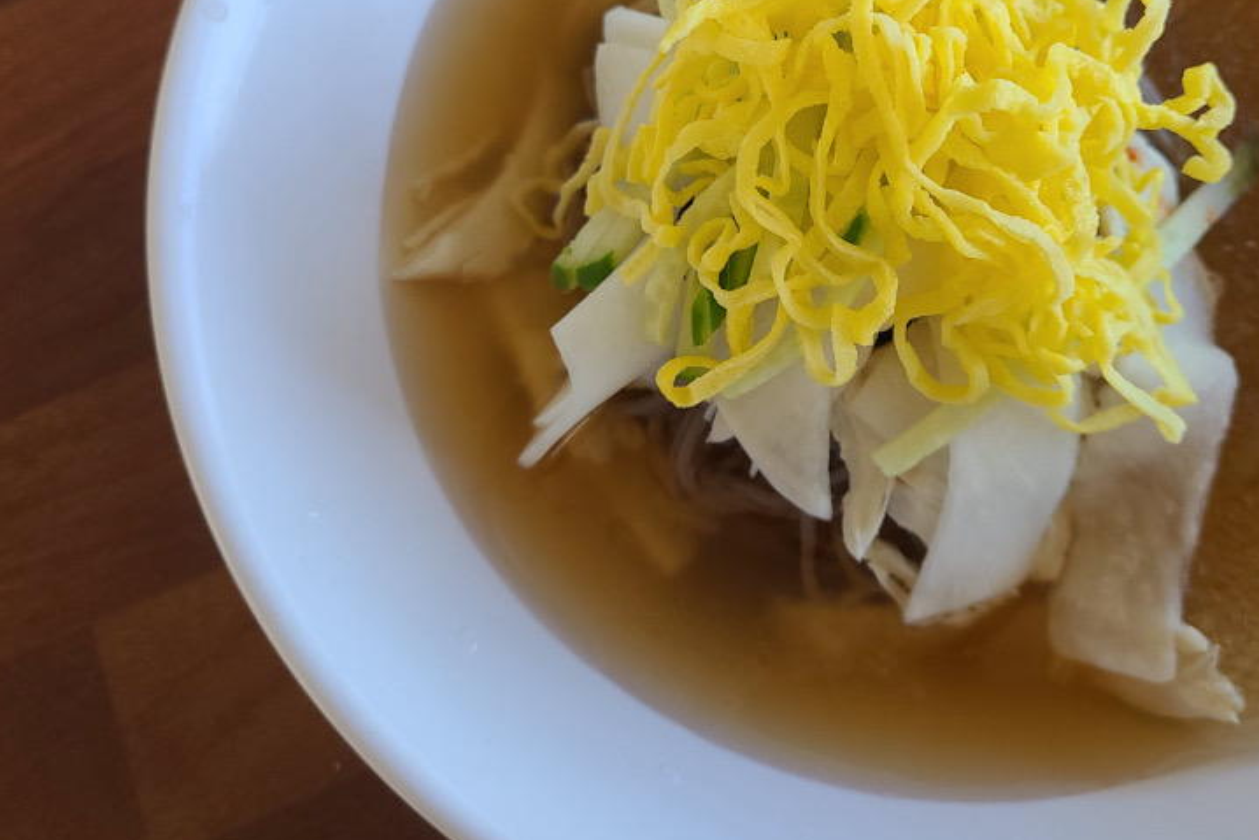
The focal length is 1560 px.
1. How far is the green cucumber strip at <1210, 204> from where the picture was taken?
23.8 centimeters
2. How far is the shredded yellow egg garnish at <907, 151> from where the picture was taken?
18.1 centimeters
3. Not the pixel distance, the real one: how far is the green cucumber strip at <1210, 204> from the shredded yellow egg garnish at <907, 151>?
7.6 centimeters
